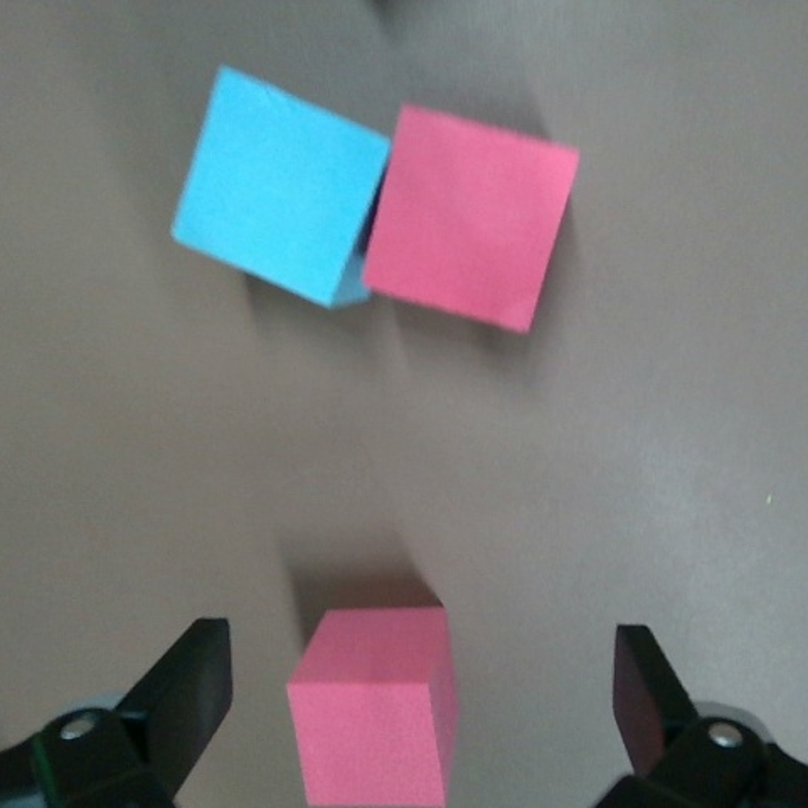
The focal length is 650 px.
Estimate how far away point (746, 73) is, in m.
0.248
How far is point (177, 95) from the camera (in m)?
0.270
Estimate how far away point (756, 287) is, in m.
0.266
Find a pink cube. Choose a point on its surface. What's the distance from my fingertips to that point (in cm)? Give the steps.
Where the fingertips would meet: pixel (423, 657), depth ≈ 16.4 cm
Pink cube: pixel (472, 192), depth ≈ 21.0 cm
Forward = object depth - fingertip depth = 21.0 - 16.4 = 4.6 cm
Right of the fingertips ≈ 1.3 cm
Down from the fingertips ≈ -13.3 cm
Total distance = √(forward² + right² + down²) = √(4.6² + 1.3² + (-13.3)²) = 14.1 cm
